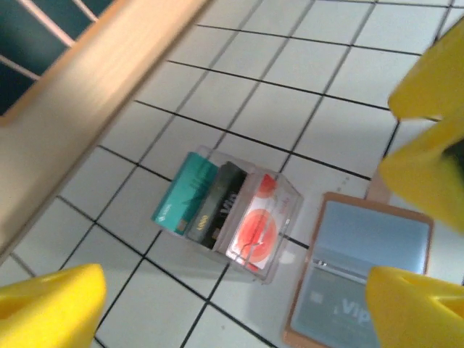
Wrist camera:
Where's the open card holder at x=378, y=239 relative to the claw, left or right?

Right, I think.

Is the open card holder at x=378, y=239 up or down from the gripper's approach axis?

The gripper should go down.

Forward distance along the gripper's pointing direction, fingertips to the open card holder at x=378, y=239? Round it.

16 cm forward.

